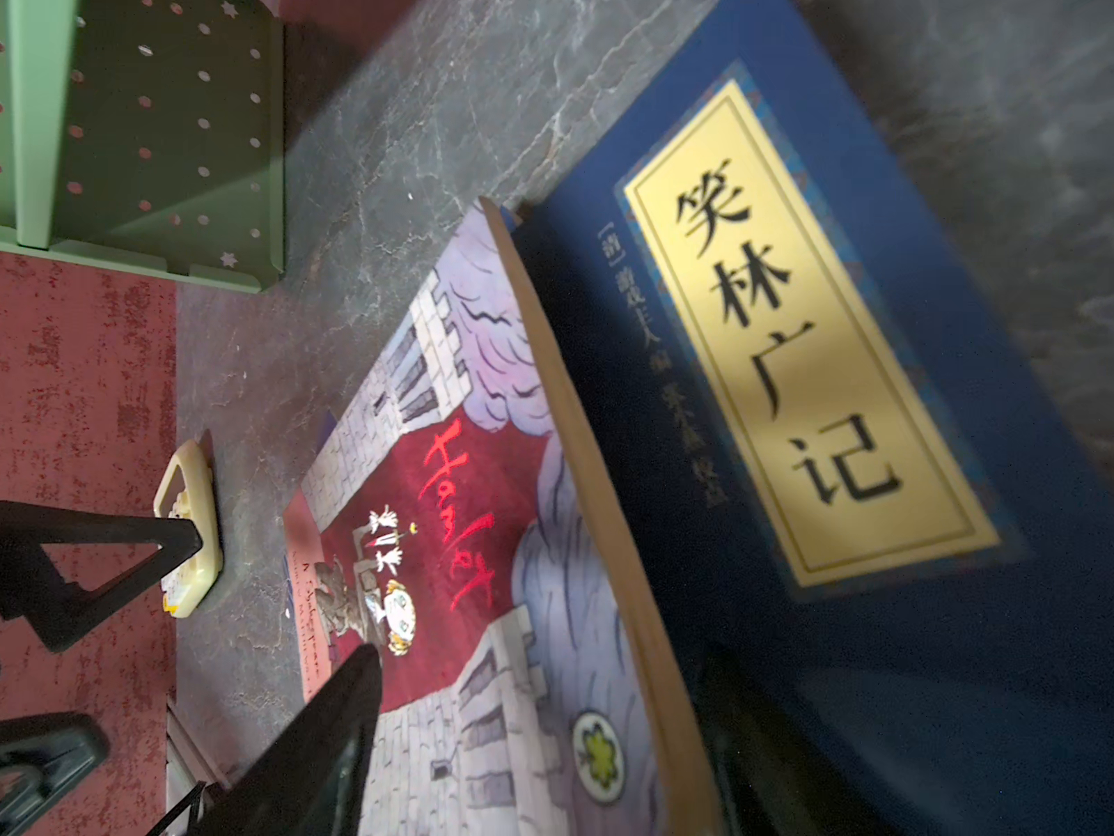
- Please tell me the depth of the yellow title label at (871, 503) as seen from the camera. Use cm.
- approx. 8.1 centimetres
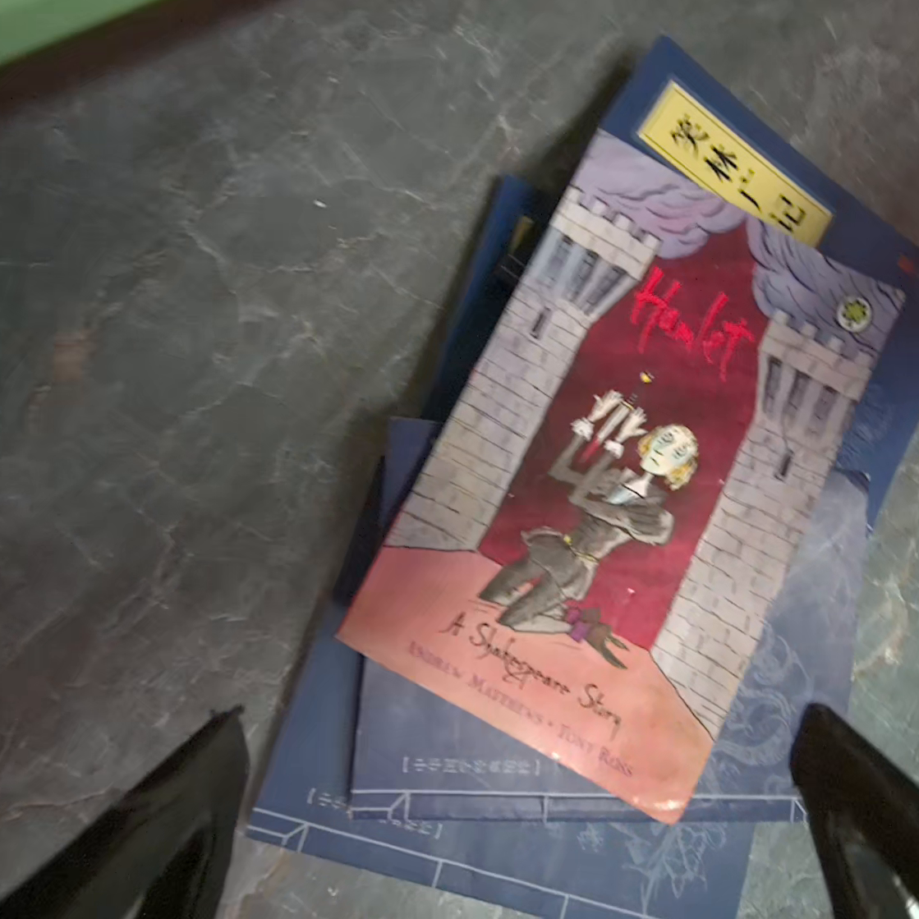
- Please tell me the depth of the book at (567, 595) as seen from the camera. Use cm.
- approx. 19.4 centimetres
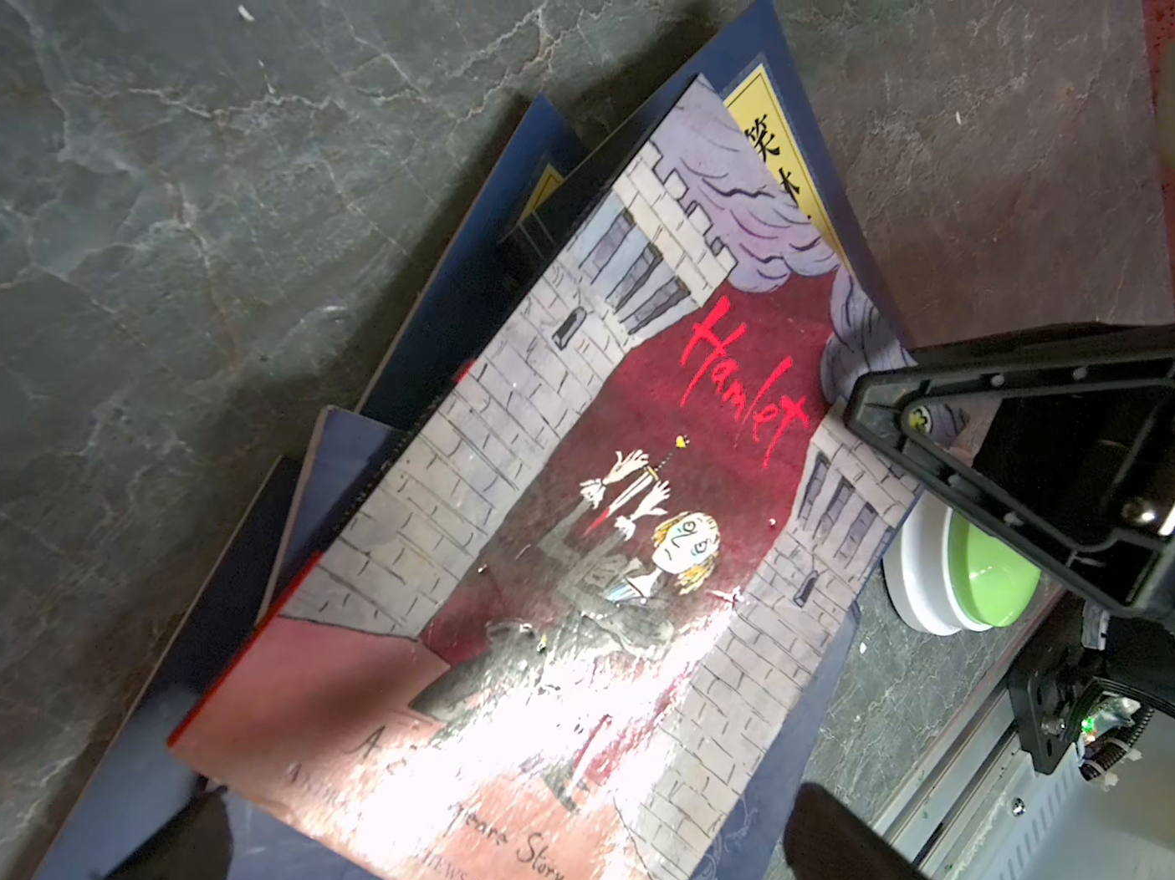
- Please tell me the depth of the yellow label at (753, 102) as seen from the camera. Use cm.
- approx. 19.1 centimetres
